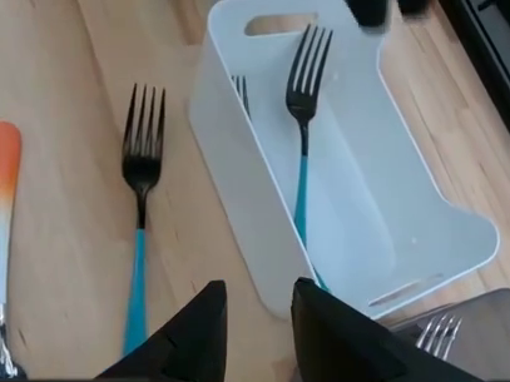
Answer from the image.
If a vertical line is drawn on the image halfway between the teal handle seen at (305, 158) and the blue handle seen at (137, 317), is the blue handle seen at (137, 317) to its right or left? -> Left
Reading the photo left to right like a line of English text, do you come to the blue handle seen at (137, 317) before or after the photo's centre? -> Before
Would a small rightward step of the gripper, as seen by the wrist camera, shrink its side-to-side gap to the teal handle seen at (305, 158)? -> Yes
